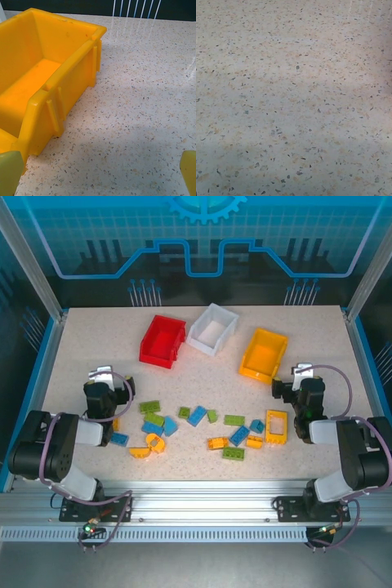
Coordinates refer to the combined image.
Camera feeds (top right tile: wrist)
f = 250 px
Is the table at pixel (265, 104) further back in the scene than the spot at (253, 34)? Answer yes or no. no
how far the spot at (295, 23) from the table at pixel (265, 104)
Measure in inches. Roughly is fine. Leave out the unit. 5
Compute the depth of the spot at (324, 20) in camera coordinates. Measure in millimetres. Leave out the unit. 305
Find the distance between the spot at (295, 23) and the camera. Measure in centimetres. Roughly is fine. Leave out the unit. 30
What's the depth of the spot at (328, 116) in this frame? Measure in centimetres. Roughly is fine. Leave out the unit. 21
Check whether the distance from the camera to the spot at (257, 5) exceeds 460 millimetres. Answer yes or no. no
